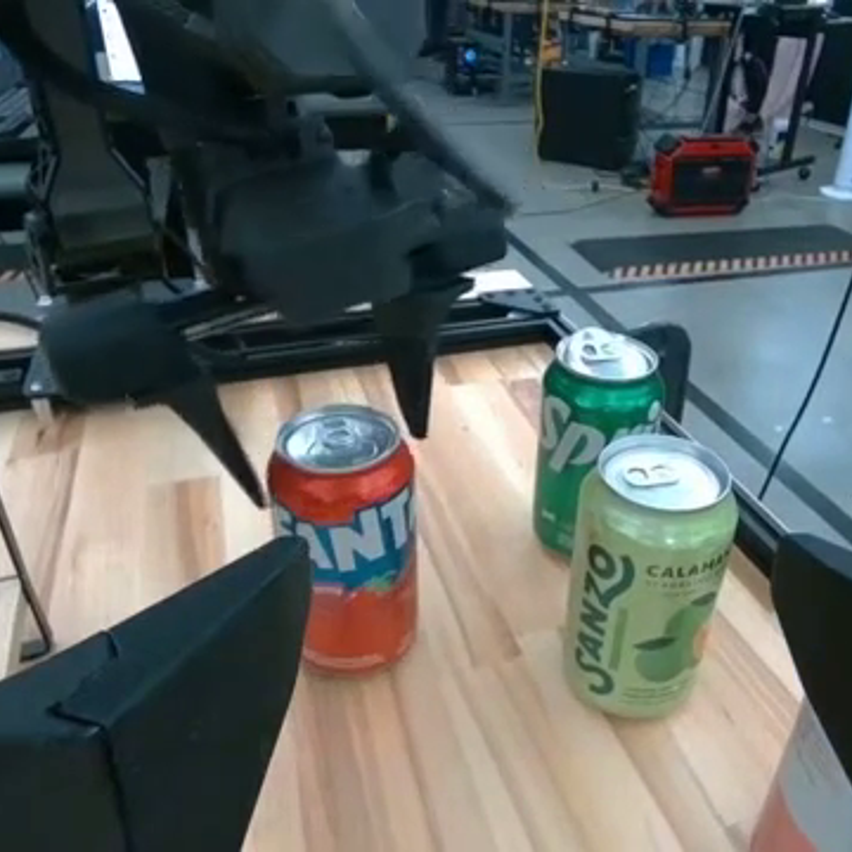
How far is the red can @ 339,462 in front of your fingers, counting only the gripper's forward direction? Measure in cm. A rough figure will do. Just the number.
20
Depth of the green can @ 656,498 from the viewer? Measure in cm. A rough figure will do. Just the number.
30
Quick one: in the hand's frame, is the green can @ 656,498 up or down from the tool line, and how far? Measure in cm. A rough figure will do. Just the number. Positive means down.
8
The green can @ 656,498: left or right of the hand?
right
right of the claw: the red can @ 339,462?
no
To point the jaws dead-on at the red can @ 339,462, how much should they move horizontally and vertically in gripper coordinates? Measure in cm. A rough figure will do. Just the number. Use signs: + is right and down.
[-7, 7]
